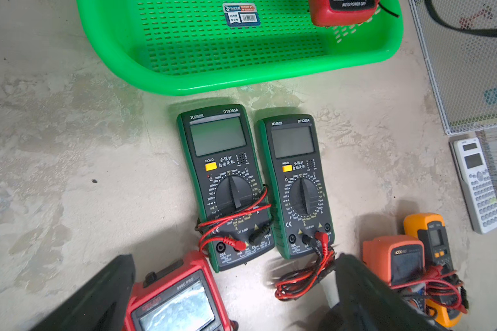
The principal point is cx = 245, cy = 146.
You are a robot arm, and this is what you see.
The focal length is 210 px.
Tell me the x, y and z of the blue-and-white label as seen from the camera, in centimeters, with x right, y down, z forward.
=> (0.4, -17.6, 31.0)
